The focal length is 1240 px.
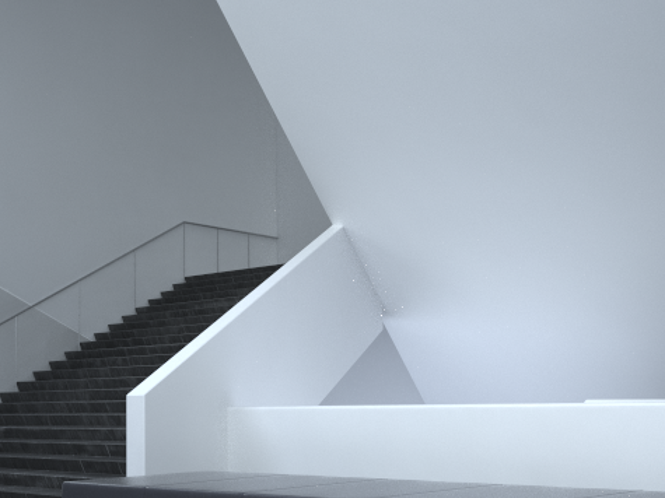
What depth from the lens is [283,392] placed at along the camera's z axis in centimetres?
1630

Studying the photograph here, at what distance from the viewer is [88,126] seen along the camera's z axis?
22.7m

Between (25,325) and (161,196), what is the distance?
14.6 ft

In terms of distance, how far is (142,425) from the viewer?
1308 centimetres

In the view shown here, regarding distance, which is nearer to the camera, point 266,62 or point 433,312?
point 266,62

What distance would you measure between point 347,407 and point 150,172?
465 inches

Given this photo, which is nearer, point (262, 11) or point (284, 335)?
point (262, 11)

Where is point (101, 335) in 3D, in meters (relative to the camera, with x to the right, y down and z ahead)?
(-4.09, 1.53, 22.20)

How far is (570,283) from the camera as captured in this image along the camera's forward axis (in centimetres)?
1573

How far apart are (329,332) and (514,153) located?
4817 millimetres

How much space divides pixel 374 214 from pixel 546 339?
3.00 m

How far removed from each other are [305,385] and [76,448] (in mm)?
3152

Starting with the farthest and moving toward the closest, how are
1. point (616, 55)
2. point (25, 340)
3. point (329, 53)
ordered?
point (25, 340), point (329, 53), point (616, 55)

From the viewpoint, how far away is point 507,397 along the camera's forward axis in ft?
65.1

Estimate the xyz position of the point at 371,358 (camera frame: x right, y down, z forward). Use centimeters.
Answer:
(81, 224, 2533)

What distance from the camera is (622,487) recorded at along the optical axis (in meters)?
10.7

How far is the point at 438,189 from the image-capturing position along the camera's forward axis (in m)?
16.0

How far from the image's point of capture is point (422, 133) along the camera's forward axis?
15.1 metres

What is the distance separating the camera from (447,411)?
12.3 m

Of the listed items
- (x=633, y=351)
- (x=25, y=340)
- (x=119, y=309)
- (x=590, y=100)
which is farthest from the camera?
(x=119, y=309)

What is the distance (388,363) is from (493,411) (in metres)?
13.2

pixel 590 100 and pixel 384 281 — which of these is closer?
pixel 590 100

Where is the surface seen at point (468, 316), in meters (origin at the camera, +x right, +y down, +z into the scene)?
(2.02, 1.01, 18.38)
